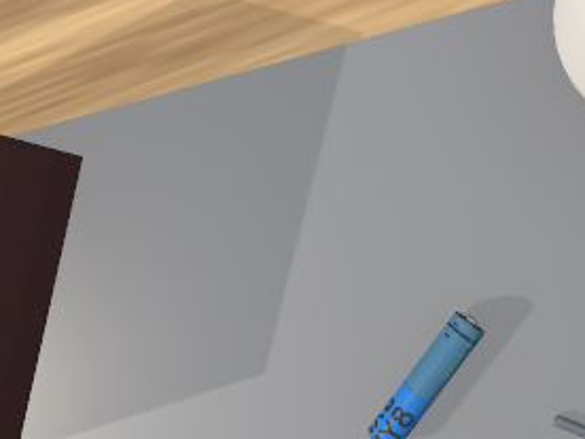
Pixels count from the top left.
At what distance from the camera does the surface at (376, 427) appear? -> 0.192 meters.
Distance, the battery located at (424, 382) to the surface at (376, 427)? -> 0.020 meters.
How distant is the surface at (513, 270) from the surface at (348, 113)? -> 0.067 meters.
Distance of the battery located at (424, 382) from the lens? -> 0.187 meters.
How far from the camera would you say the surface at (511, 295) is? -> 0.192 meters.
From the camera's point of view, is the surface at (348, 113) more than 0.5 meters away? -> No.
What depth does the camera see the surface at (513, 270) at? -> 0.192 meters.
What depth does the camera see the surface at (562, 259) at? -> 0.189 meters.
